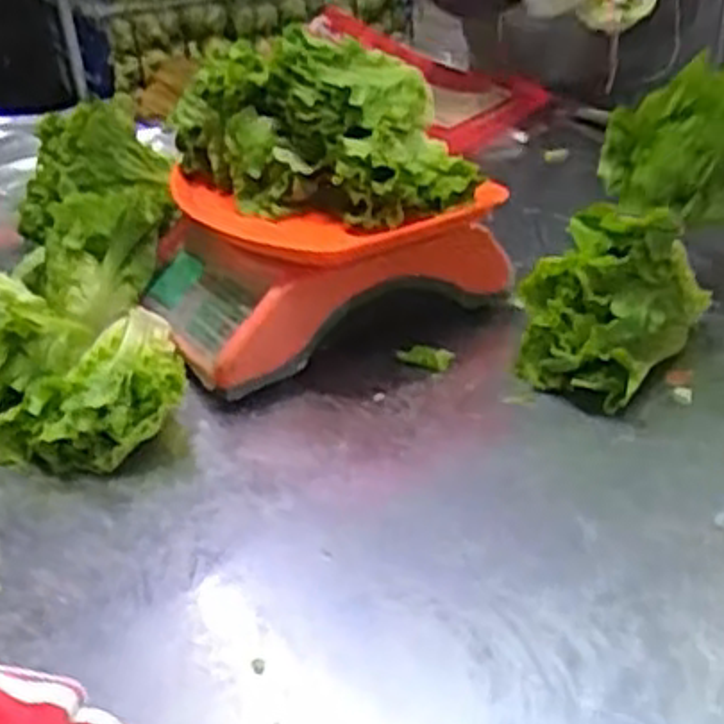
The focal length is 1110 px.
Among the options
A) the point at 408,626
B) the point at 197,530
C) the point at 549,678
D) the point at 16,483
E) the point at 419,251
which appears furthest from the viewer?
the point at 419,251

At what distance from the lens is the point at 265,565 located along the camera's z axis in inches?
29.28

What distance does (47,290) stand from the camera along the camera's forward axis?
106.7 centimetres

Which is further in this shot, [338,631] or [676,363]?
[676,363]

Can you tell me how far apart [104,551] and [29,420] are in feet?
0.516

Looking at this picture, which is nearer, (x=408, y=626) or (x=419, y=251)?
(x=408, y=626)

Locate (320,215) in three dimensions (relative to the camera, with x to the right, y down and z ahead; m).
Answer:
(-0.035, -0.126, 0.956)

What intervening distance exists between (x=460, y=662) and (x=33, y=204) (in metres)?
0.858

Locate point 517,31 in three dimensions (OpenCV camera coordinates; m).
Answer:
(0.205, -0.434, 1.453)

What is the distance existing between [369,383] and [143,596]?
0.939 feet

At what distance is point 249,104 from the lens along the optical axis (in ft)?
3.298

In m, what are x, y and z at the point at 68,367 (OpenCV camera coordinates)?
(-0.238, 0.005, 0.914)

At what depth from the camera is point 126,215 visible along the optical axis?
1048 mm

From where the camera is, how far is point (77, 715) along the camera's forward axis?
0.331 m

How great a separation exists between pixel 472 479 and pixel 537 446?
0.063 m

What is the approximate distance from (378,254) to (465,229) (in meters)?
0.116

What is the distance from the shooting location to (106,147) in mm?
1188

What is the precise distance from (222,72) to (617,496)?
1.731ft

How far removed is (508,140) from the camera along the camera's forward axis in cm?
148.2

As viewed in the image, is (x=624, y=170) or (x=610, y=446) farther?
(x=624, y=170)

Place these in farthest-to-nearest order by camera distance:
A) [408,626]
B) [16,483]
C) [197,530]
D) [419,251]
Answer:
[419,251] → [16,483] → [197,530] → [408,626]

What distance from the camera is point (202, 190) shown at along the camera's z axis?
1.079 metres

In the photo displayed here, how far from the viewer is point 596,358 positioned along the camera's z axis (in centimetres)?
85.7
